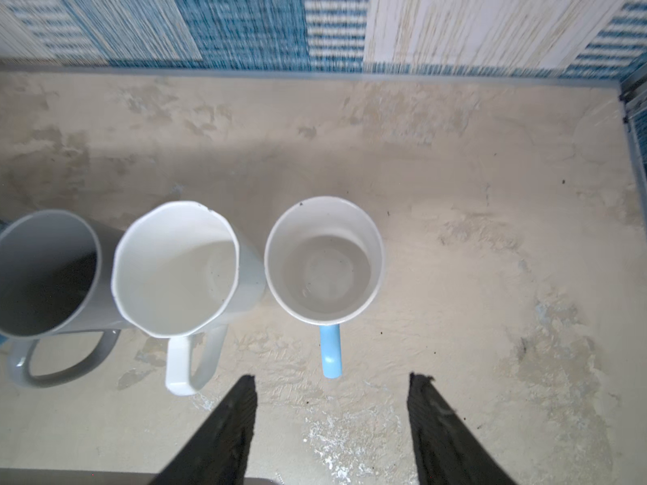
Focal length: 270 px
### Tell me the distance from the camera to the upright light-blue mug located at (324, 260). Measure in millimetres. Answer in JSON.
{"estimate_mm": 280}

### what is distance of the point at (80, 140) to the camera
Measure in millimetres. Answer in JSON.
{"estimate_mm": 335}

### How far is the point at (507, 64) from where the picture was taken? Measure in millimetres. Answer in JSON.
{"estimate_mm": 333}

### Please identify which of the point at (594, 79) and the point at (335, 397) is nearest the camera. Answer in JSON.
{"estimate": "point at (335, 397)"}

